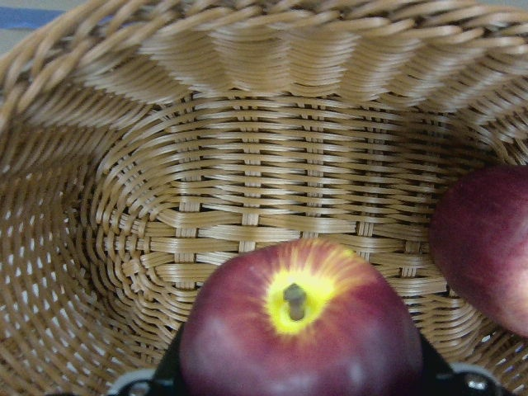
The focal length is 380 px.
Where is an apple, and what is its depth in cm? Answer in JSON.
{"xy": [294, 318], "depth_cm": 11.0}
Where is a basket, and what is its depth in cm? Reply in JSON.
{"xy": [180, 136], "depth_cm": 19.6}
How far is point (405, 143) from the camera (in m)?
0.21
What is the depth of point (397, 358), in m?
0.11
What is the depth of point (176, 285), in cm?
22.0
